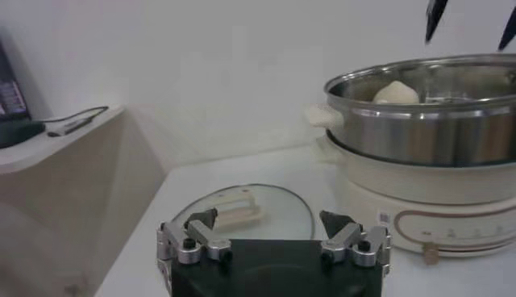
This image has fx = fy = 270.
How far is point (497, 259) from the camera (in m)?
0.343
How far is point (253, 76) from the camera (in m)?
0.676
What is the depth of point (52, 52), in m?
0.649
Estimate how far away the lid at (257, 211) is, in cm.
55.9
